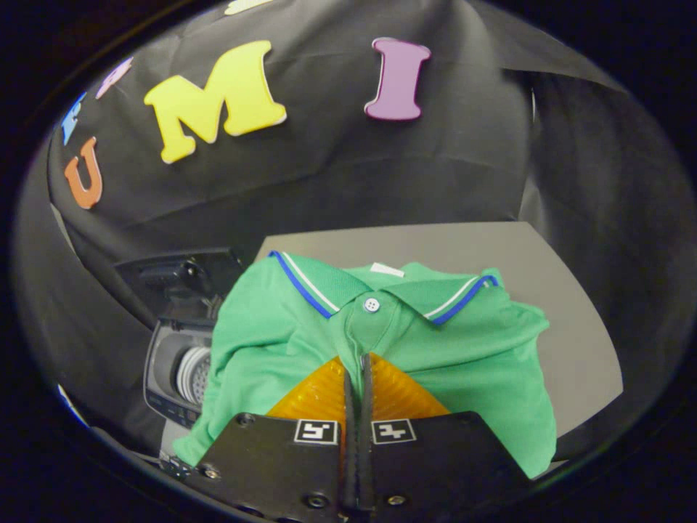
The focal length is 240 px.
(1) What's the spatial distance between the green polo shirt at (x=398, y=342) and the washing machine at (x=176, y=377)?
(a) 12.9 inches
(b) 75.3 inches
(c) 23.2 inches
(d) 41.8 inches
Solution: c
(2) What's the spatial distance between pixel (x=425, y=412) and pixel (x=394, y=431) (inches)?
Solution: 1.0 inches
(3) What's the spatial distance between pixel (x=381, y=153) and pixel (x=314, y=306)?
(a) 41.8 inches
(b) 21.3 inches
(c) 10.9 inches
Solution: b
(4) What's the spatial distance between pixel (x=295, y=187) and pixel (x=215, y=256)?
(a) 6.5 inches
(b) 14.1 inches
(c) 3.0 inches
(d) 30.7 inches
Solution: b
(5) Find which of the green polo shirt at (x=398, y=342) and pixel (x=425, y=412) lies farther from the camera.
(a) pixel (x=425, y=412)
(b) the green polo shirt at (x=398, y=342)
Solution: b
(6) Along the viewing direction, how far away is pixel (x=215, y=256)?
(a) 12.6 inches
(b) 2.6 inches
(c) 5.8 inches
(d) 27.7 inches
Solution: a
